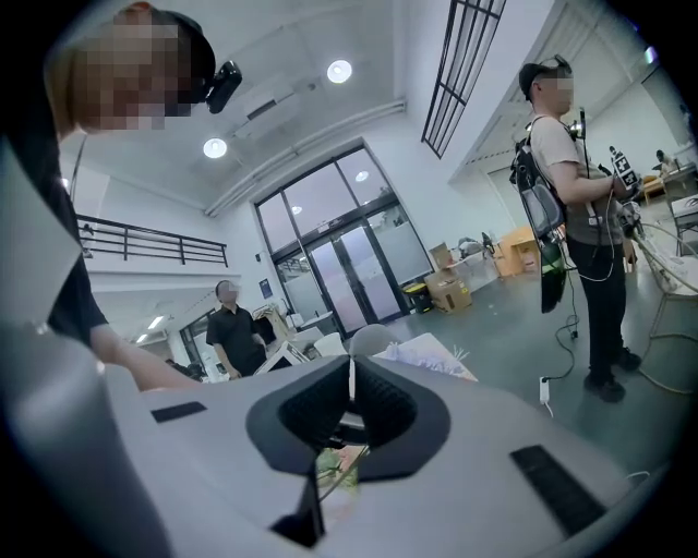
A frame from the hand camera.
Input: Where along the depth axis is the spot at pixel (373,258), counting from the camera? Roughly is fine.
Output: About 377 cm.
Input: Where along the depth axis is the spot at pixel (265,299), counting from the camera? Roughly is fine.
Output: About 383 cm.
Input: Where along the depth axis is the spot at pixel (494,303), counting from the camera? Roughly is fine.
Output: About 203 cm.
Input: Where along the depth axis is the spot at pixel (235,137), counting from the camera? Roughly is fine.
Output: About 282 cm.
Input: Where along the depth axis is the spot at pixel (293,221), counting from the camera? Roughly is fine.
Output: About 417 cm.
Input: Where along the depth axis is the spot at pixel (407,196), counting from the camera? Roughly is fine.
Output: About 338 cm.
